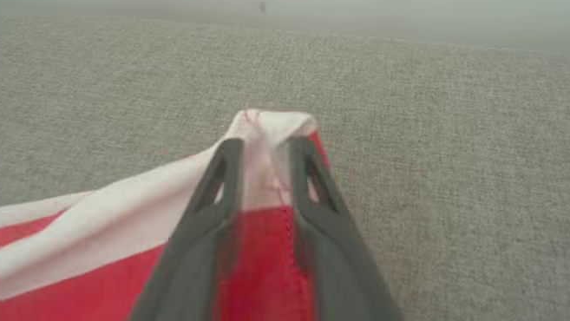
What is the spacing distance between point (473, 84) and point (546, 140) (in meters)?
0.03

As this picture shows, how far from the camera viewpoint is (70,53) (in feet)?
0.61

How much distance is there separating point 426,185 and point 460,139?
0.068ft

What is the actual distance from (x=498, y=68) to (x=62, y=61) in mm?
179

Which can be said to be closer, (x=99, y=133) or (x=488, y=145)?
(x=488, y=145)

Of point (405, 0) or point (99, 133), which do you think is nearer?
point (99, 133)

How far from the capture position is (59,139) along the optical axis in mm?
154

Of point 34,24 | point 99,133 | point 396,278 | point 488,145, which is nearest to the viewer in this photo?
point 396,278

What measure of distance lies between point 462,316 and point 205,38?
5.60 inches

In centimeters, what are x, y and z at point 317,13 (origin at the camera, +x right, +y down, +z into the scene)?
(2.6, -11.7, 32.9)

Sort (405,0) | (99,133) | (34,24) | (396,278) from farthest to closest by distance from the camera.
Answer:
(405,0), (34,24), (99,133), (396,278)

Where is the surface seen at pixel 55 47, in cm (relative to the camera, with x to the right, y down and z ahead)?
(-10.7, -5.3, 19.1)

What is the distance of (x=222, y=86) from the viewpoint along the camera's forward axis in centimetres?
16.1

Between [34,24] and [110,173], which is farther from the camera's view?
[34,24]

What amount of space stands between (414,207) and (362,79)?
5.5 cm

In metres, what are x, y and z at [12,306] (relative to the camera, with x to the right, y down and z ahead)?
(-0.076, 0.041, 0.118)

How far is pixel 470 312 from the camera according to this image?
10.2 centimetres

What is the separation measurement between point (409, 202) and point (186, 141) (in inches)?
2.97

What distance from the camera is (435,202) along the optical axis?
0.393 feet

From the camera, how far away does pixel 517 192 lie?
11.8 cm

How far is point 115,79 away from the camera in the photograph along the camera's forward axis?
0.17m

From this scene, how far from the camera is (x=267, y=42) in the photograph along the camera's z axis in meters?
0.17

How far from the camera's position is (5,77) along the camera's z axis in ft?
0.59
